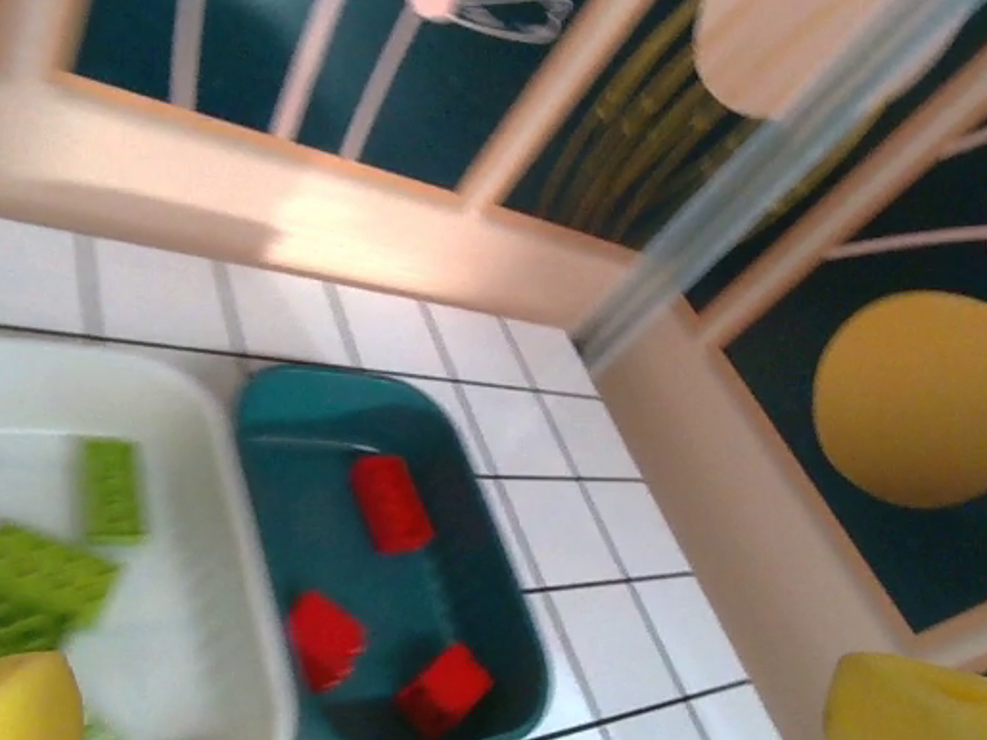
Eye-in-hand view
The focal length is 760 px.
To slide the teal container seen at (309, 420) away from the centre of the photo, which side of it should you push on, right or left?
right
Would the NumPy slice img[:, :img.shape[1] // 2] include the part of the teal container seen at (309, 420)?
yes
